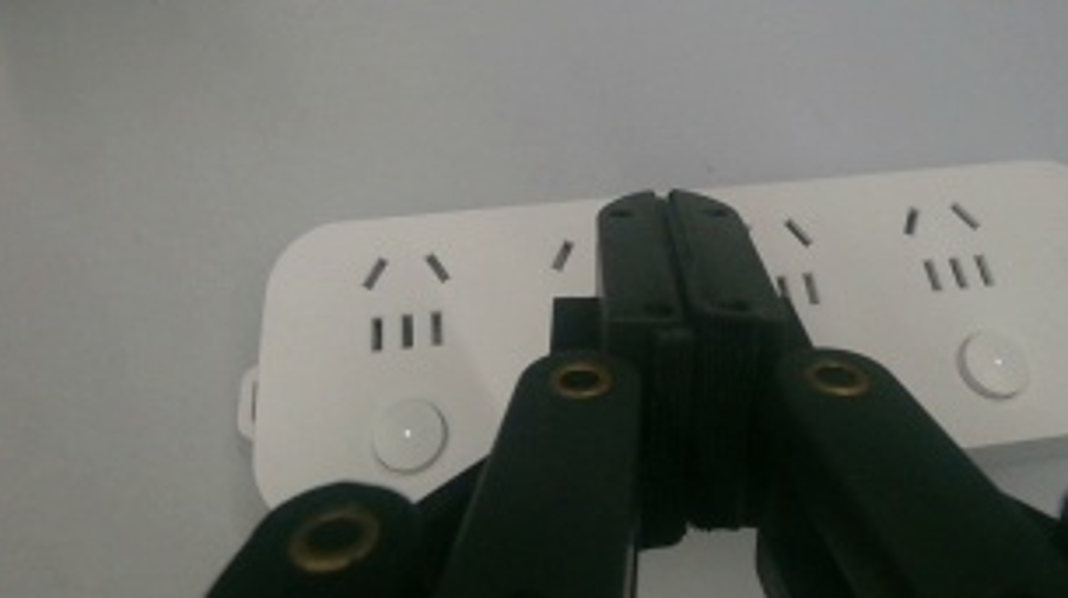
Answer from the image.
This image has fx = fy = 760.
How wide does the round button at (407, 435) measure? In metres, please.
0.015 metres.
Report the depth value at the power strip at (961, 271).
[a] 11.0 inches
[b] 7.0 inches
b
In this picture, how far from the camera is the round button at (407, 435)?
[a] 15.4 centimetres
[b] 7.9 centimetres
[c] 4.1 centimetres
a
